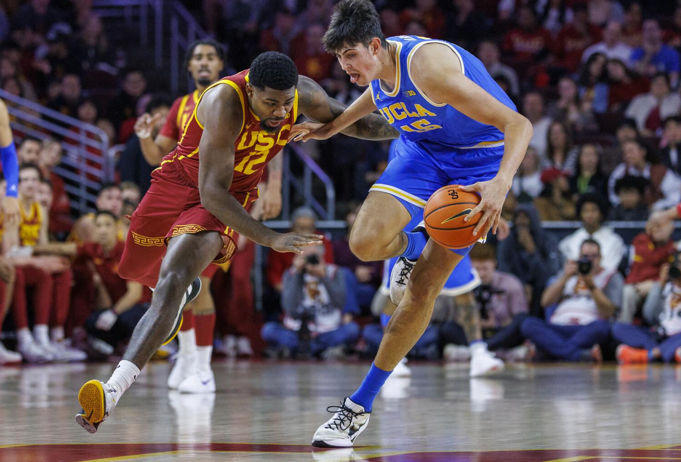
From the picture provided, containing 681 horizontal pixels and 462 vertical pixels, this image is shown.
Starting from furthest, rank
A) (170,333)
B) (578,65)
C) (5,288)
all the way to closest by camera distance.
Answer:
(578,65), (5,288), (170,333)

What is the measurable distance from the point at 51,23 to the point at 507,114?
2082cm

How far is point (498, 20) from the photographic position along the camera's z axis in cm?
2791

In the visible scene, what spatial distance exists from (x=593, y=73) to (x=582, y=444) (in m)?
16.8

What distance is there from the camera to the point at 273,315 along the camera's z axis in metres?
22.4

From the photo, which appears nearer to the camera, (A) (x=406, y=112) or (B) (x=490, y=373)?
(A) (x=406, y=112)

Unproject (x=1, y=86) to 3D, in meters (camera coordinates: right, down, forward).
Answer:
(-3.75, -1.60, 25.72)

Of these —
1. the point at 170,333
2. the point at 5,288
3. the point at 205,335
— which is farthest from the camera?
the point at 5,288

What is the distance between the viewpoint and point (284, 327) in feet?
69.9

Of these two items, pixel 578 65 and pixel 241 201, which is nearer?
pixel 241 201

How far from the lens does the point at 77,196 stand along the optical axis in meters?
25.1

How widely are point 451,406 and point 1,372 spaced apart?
6375 millimetres

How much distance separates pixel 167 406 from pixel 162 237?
4.41 feet

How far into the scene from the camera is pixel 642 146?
21.5 metres

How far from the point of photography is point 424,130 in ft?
31.0

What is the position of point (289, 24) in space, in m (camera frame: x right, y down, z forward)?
(-0.62, -2.53, 28.45)

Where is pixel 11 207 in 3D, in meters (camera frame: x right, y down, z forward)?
(-2.15, -0.15, 15.16)

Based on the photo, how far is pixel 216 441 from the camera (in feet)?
28.0

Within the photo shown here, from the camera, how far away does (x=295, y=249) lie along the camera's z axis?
26.7 ft

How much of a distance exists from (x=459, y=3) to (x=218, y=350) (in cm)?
702

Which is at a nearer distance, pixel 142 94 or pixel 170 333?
pixel 170 333

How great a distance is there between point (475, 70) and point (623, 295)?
35.7 ft

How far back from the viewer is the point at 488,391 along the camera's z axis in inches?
528
